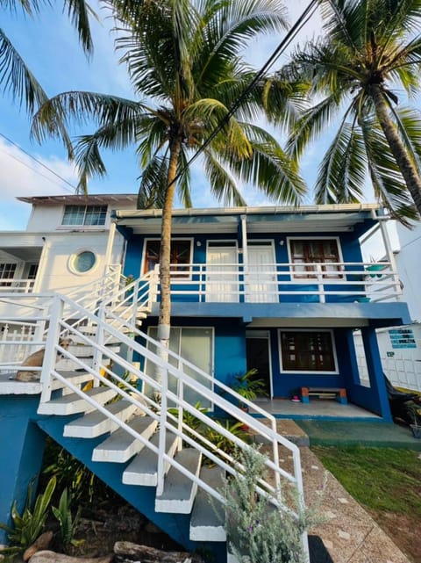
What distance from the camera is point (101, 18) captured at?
17.1ft

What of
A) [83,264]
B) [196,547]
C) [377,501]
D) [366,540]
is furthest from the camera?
[83,264]

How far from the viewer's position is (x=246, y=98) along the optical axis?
6.04 meters

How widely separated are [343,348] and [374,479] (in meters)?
5.03

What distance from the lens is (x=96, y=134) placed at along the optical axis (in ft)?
20.9

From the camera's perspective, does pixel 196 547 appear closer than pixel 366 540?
Yes

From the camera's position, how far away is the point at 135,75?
18.1 ft

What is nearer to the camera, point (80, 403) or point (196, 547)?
point (196, 547)

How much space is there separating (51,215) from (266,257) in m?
10.2

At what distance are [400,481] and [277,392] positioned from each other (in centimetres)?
457

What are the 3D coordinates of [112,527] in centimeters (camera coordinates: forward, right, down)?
(278, -114, 287)

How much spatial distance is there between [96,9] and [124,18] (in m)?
1.24

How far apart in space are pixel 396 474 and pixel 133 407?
15.4 ft

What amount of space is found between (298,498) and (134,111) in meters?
7.66

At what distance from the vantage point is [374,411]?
269 inches

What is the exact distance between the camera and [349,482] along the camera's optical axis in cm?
390

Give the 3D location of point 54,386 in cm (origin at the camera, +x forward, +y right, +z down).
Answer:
(273, -179, 121)

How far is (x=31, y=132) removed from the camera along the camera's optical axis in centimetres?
553

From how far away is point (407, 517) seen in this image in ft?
10.2

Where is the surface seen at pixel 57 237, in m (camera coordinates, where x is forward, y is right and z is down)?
(9.53, -6.14, -1.76)

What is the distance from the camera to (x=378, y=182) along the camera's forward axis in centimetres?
686

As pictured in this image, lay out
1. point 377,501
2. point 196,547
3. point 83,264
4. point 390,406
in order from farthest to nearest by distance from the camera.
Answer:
point 83,264 > point 390,406 > point 377,501 > point 196,547

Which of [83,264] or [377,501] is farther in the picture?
[83,264]
